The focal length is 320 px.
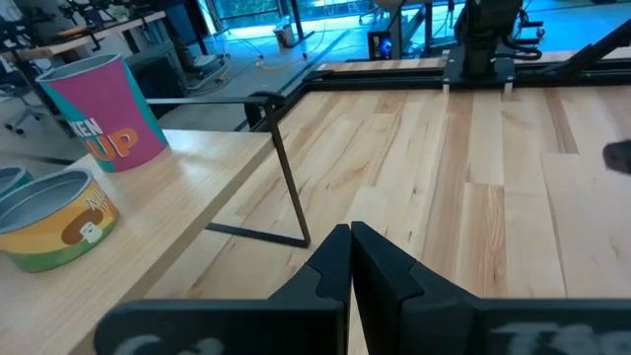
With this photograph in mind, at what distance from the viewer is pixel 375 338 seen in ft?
0.251

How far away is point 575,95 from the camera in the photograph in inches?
20.79

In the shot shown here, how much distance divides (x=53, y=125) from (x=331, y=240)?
4.552 meters

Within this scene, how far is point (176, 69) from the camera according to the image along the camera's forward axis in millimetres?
3343

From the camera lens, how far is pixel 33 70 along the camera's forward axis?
2.922m

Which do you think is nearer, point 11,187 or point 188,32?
point 11,187

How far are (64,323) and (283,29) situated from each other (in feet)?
14.868

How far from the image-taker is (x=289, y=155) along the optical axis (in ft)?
1.768

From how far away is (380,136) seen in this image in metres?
0.533

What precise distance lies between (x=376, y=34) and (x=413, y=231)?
8.176ft

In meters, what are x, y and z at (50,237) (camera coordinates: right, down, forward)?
(-0.155, 0.032, 0.182)

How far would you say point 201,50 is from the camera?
13.517ft

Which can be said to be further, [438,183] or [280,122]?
[280,122]

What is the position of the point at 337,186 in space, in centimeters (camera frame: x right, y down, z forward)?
(2.6, 0.8, 44.5)

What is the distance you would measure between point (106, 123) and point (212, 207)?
0.122 metres

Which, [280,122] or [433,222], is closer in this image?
[433,222]

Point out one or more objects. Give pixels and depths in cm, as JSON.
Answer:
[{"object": "pink can", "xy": [104, 112], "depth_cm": 25.0}, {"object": "yellow can", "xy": [54, 222], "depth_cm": 18.1}]

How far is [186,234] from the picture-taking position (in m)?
0.200
